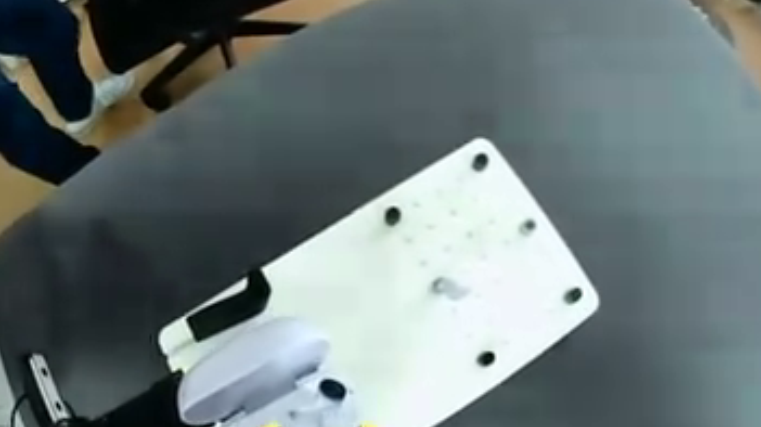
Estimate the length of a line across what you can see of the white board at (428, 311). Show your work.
Real size ≈ 16.0 cm
Edge pixels: (362, 206), (481, 395)
Apparent size = sqrt((481 - 362)^2 + (395 - 206)^2) = 223 px
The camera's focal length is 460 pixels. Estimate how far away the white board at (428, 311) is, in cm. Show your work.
Depth = focal length * real size / apparent size = 460 * 16.0 / 223 = 33.0 cm
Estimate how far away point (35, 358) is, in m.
0.153
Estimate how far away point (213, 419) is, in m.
0.124
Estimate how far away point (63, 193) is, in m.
0.387
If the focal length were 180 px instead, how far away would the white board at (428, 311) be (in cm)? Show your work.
Depth = focal length * real size / apparent size = 180 * 16.0 / 223 = 12.9 cm
